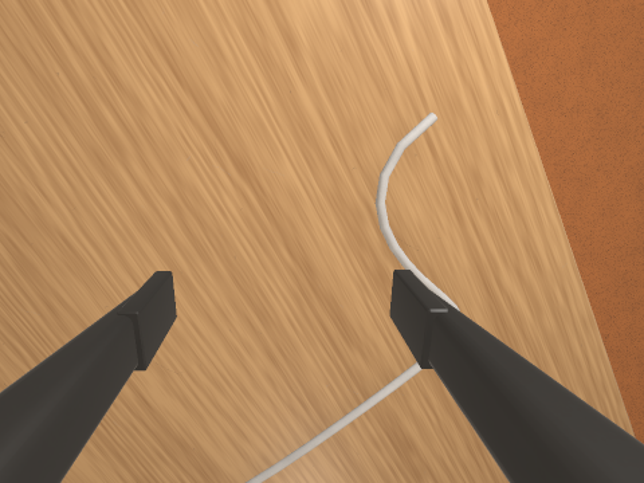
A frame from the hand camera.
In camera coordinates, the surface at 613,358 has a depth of 129 cm.
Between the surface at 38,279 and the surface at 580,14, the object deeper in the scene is the surface at 580,14.
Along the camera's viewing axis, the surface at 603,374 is 29 cm out.
